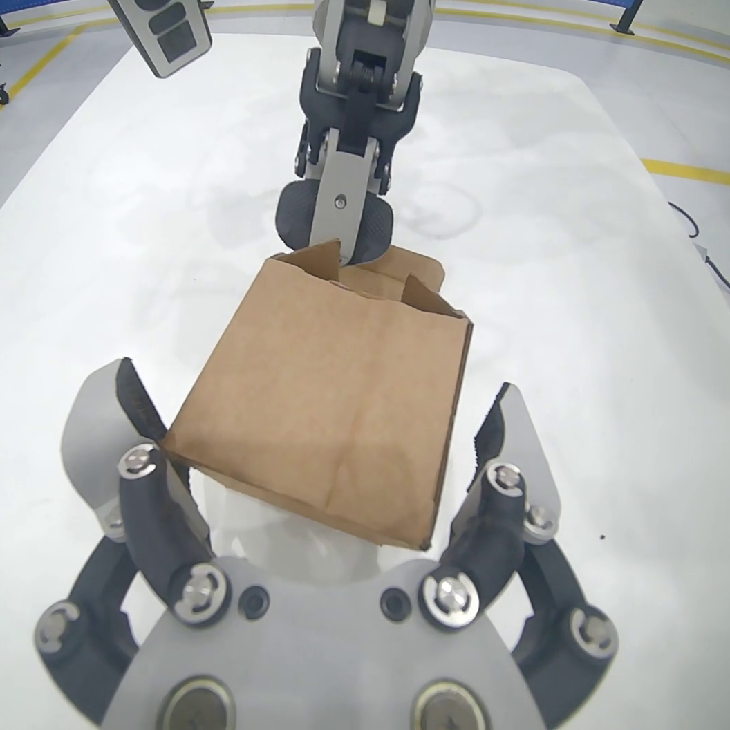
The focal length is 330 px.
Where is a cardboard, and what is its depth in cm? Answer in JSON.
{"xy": [321, 406], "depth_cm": 9.8}
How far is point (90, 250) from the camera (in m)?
0.23
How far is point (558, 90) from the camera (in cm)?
38.2
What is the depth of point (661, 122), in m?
1.45
